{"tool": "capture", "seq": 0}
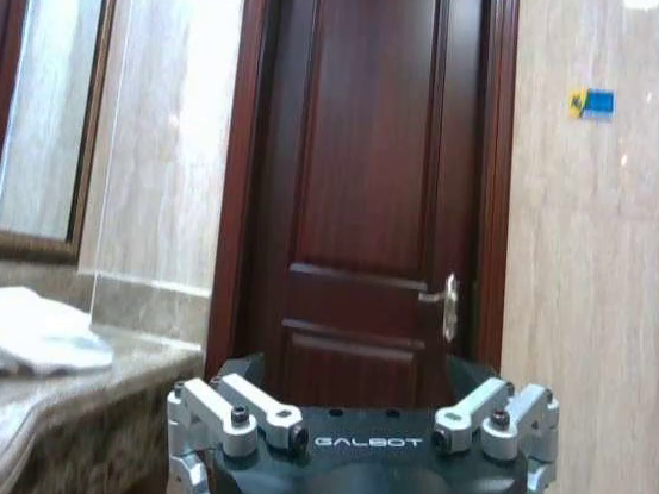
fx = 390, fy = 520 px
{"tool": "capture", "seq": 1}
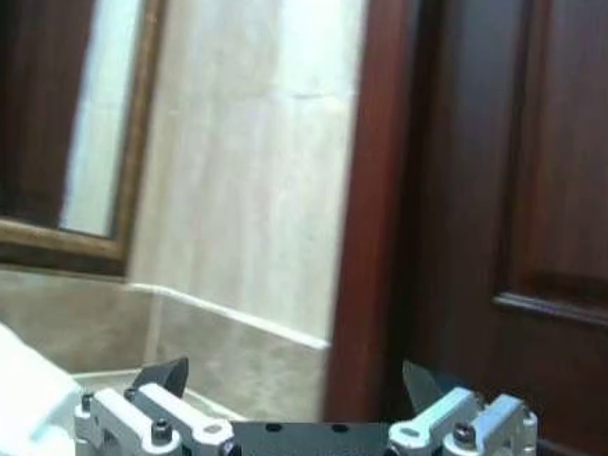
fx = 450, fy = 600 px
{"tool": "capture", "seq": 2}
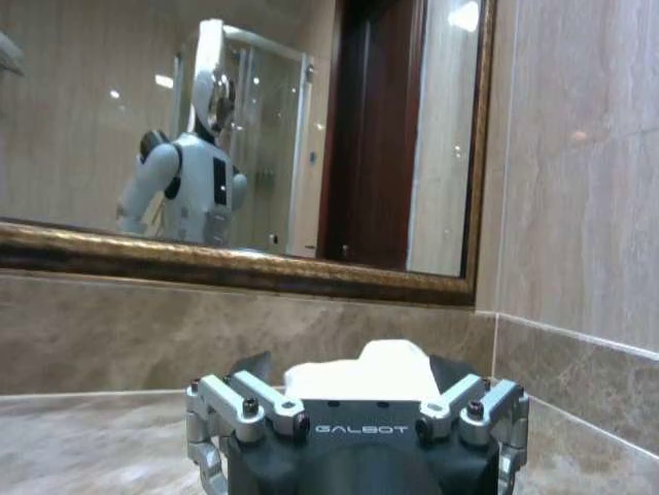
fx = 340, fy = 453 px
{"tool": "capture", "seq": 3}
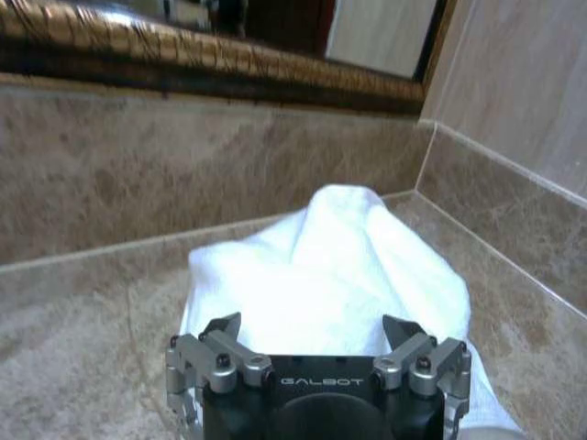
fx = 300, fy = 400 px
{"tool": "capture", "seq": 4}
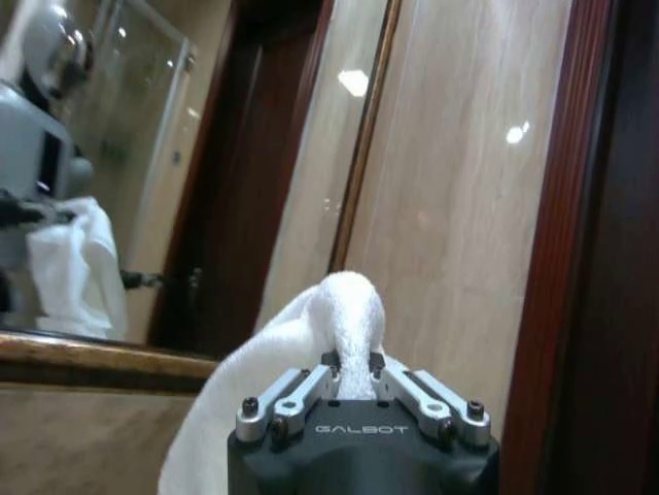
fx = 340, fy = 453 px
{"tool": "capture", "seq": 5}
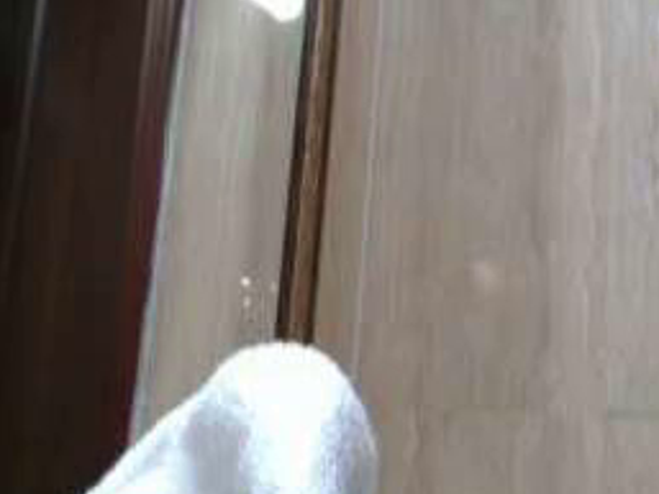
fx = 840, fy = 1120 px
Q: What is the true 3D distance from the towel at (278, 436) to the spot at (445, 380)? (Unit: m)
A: 0.629 m
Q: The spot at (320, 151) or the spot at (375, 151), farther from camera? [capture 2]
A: the spot at (320, 151)
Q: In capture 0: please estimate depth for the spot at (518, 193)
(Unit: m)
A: 1.076 m
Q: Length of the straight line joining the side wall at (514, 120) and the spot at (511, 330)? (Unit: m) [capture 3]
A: 0.292 m
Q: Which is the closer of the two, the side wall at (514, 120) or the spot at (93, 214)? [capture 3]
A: the spot at (93, 214)
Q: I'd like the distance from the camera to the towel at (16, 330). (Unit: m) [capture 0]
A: 0.643 m
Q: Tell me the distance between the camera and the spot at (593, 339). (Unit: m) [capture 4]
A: 0.620 m
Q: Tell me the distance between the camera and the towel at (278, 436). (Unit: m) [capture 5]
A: 0.197 m
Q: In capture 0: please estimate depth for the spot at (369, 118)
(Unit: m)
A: 1.233 m
